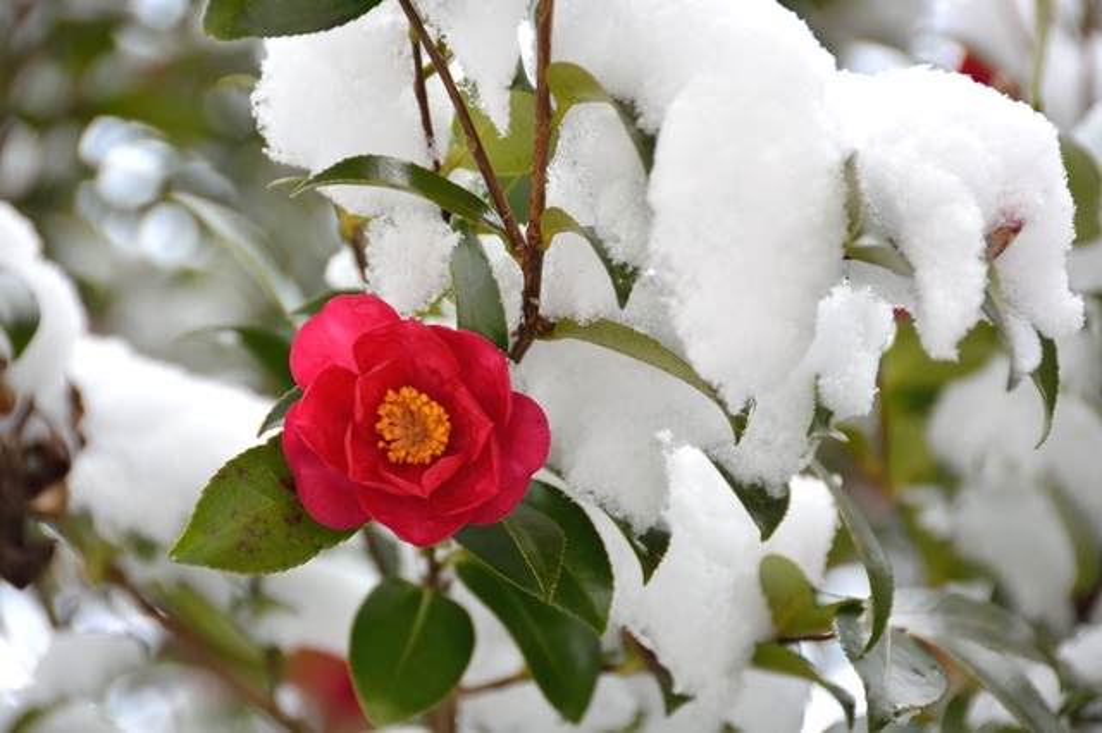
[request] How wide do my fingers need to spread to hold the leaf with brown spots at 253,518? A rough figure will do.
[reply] 3cm
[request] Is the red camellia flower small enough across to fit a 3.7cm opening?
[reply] no
